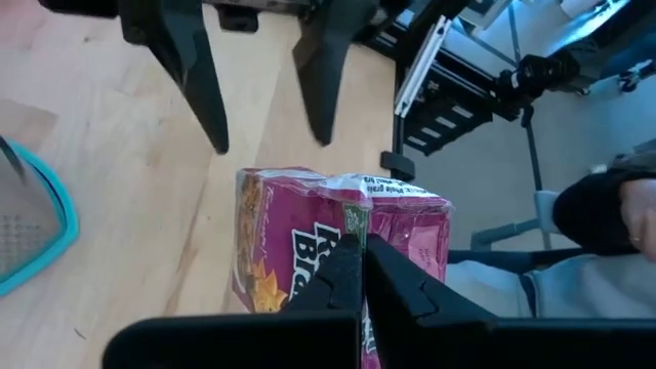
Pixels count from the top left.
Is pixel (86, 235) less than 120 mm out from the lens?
No

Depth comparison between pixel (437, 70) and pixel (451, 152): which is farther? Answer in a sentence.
Pixel (451, 152) is farther.

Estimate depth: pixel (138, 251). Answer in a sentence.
That's 298 mm.

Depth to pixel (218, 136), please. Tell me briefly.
Depth: 146 mm.

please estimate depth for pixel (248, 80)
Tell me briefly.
415 mm.

